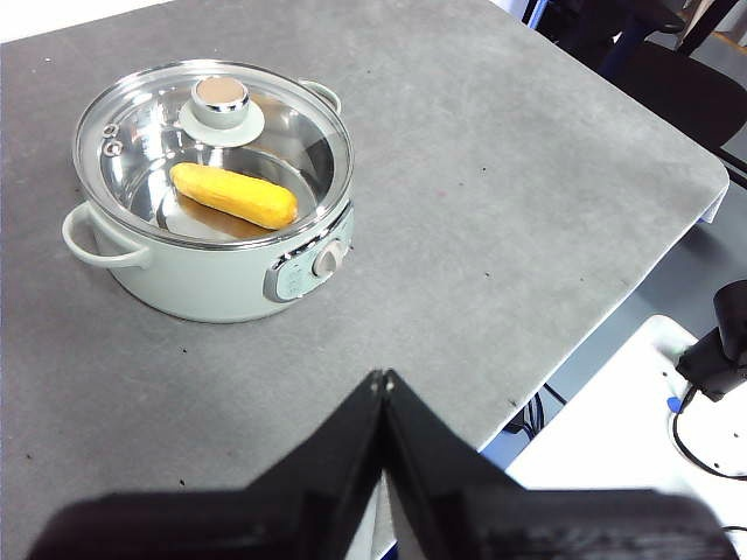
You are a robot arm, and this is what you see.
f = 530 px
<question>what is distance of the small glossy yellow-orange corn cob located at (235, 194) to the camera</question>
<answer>52.5 cm</answer>
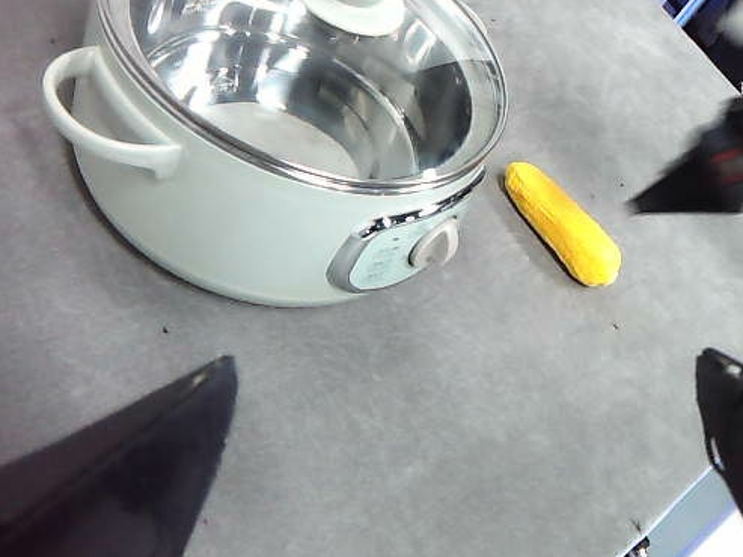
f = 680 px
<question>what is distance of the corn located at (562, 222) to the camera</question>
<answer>57.8 cm</answer>
